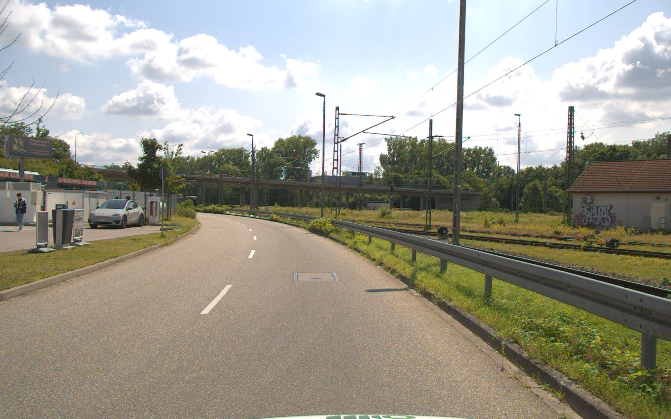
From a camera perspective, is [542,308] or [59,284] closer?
[542,308]

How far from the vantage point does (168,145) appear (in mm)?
45148

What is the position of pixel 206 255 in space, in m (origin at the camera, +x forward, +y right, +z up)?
(17.97, -4.30, -1.51)

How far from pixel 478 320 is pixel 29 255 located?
44.9 ft

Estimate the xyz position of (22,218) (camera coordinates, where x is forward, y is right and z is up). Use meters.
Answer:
(32.82, -18.54, -0.69)

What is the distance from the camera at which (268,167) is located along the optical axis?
6637 centimetres

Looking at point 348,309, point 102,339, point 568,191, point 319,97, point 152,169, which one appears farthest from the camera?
point 568,191

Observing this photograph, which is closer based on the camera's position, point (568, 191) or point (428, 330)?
point (428, 330)

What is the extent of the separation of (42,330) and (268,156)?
59991 mm

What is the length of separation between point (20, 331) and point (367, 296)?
17.2 feet

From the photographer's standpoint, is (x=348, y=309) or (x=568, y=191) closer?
(x=348, y=309)

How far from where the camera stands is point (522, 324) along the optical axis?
647cm

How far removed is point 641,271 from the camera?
51.0ft

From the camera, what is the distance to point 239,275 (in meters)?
12.7

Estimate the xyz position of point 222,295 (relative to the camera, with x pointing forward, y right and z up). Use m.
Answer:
(9.83, -2.07, -1.48)

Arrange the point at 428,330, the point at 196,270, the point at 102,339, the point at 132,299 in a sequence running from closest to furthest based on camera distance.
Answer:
the point at 102,339 < the point at 428,330 < the point at 132,299 < the point at 196,270

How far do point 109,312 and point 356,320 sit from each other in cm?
364

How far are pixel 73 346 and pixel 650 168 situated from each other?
56025mm

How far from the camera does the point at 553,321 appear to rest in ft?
20.1

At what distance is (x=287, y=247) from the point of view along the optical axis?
21.4 metres

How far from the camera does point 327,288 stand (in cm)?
1070

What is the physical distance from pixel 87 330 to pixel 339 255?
11591 mm

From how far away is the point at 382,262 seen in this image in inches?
586
